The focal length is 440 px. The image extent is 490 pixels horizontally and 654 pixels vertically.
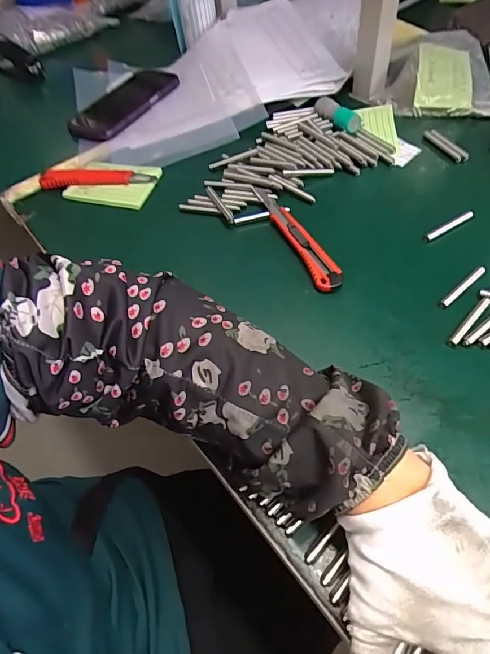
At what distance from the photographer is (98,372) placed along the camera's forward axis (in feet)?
0.801

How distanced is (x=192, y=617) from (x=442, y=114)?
0.634 metres

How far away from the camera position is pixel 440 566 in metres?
0.224

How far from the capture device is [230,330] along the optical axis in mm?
252

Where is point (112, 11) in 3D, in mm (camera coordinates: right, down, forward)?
(-266, -635, 876)

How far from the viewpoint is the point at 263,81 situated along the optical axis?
57.3cm

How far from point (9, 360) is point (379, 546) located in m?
0.213

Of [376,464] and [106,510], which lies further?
[106,510]

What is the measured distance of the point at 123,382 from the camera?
0.242 m

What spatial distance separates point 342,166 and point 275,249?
126 millimetres

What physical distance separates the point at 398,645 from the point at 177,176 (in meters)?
0.466

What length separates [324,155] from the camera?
0.491 m

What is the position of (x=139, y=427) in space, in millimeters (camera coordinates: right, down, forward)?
(-262, 250, 1086)

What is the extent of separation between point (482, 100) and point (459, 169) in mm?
122

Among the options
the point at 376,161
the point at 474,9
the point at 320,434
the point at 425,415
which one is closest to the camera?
the point at 320,434

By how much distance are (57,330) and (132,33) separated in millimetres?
822

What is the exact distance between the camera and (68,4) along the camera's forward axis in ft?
2.738

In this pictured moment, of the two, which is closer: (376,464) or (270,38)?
(376,464)

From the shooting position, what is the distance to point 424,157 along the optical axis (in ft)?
1.646

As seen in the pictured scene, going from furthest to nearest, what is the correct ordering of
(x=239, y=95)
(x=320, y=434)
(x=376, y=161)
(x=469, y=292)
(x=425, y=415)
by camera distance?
(x=239, y=95) → (x=376, y=161) → (x=469, y=292) → (x=425, y=415) → (x=320, y=434)

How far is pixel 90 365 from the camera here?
0.766 ft

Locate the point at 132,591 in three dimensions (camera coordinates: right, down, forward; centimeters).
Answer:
(-10.0, 23.5, 38.9)

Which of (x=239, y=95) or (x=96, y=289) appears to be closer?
(x=96, y=289)
